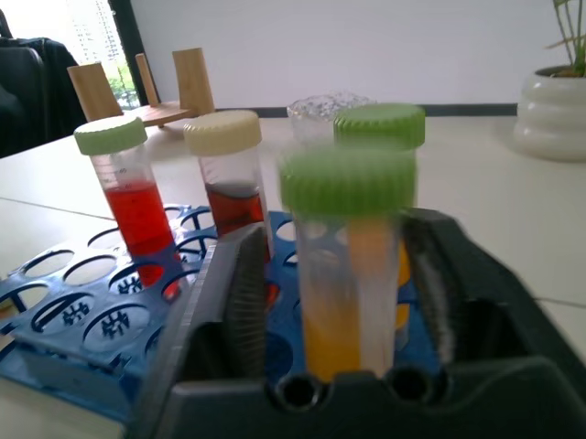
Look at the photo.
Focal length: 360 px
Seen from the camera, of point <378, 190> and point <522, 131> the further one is point <522, 131>.
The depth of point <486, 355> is 2.7 in.
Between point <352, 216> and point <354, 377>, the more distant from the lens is point <352, 216>.
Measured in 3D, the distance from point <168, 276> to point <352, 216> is 5.4 in.
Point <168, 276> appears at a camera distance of 7.6 in.
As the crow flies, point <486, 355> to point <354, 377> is 1.2 in.
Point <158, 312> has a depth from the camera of 6.6 in.
